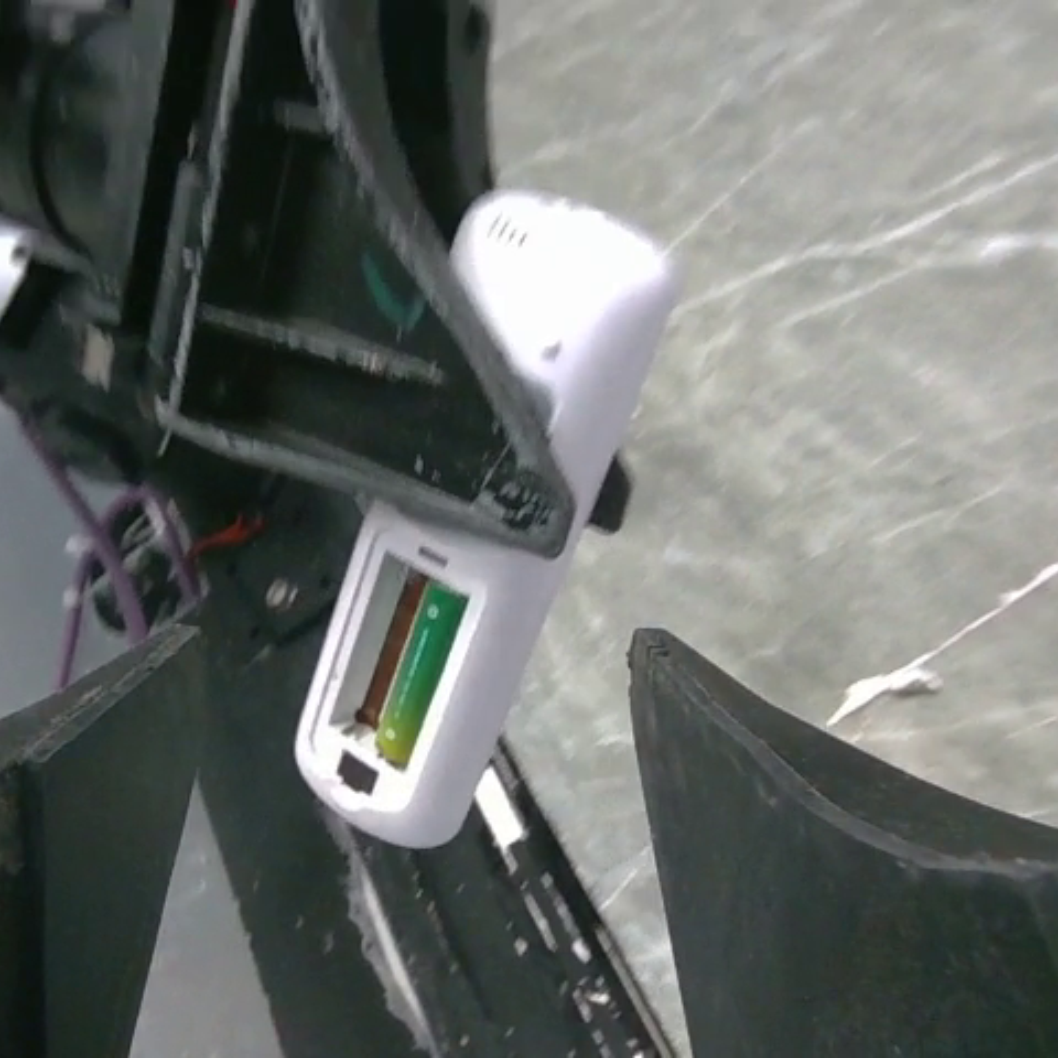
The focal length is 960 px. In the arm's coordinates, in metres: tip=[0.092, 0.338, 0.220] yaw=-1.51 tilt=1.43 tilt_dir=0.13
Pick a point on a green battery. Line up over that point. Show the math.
Green battery: pixel (441, 605)
Spot straight below the gripper: (719, 882)
Gap right in the image ≈ -0.013 m
Gap up in the image ≈ 0.026 m
Image right, in the arm's axes = (cos(yaw), sin(yaw)) = (cos(-1.51), sin(-1.51)) = (0.061, -0.998)
Image up, in the arm's axes = (-sin(yaw), cos(yaw)) = (0.998, 0.061)
Move = gap right × image right + gap up × image up = -0.013 × (0.061, -0.998) + 0.026 × (0.998, 0.061) = (0.025, 0.015) m
Target = tip + move = (0.092, 0.338) + (0.025, 0.015) = (0.117, 0.353) m
Length of the move = √(0.025² + 0.015²) = 0.029 m
Lined up already (within 0.02 m)? 0.029 ≥ 0.02, so no
